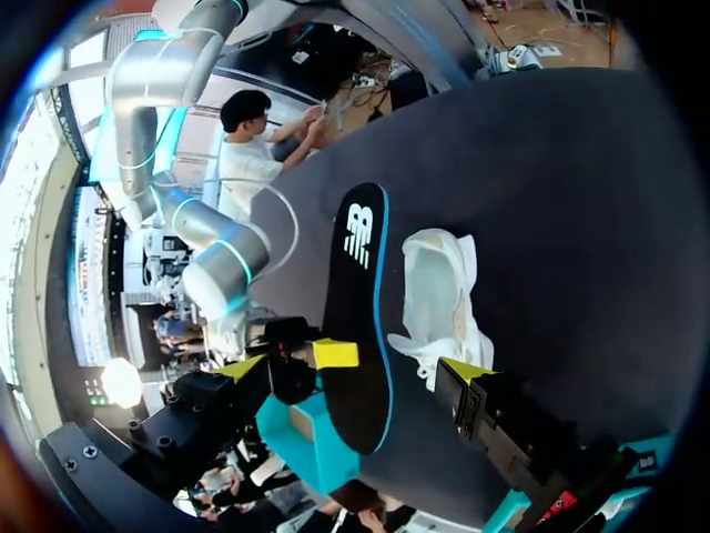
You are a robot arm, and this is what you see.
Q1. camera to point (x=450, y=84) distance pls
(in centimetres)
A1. 55.7 centimetres

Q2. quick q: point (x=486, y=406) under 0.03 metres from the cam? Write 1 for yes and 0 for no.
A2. 0

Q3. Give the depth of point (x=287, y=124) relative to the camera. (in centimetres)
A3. 117.4 centimetres

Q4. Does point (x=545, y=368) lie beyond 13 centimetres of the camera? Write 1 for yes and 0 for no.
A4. 1

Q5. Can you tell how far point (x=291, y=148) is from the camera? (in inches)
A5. 48.6 inches

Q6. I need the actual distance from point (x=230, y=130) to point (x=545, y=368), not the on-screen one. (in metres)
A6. 1.393 metres

